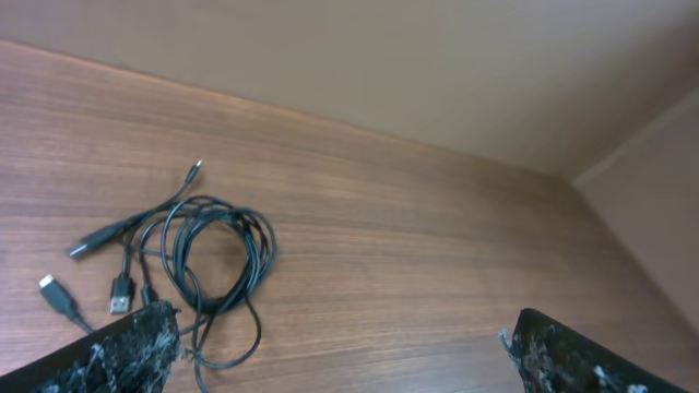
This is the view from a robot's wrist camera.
Which one is more in the foreground, pixel (663,153) or pixel (557,61)?
pixel (557,61)
what is distance of pixel (381,115) to the camera
0.634 m
Camera-to-pixel (118,245) range?
0.313 m
